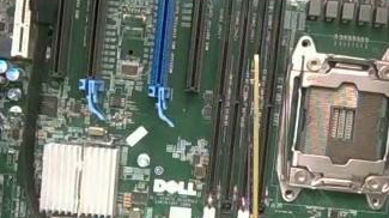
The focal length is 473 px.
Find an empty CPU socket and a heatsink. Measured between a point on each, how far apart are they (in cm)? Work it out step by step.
Empty CPU socket: pixel (345, 119), depth ≈ 29.6 cm
Heatsink: pixel (80, 180), depth ≈ 28.8 cm
Gap across the image ≈ 16.8 cm
Depth gap = 29.6 - 28.8 = 0.8 cm
Distance = √(gap across the image² + depth gap²) = √(16.8² + 0.8²) = 16.8 cm
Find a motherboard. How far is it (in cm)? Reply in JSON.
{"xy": [134, 106], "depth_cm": 29.3}
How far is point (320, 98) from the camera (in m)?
0.295
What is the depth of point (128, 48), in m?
0.291
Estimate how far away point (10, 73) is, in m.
0.280
